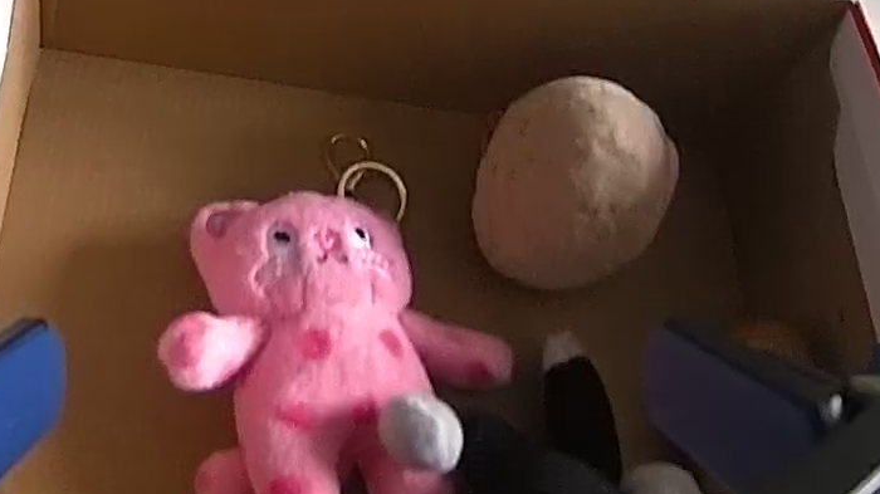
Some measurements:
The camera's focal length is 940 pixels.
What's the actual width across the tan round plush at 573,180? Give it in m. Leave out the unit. 0.07
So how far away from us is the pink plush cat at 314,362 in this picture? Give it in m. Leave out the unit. 0.28
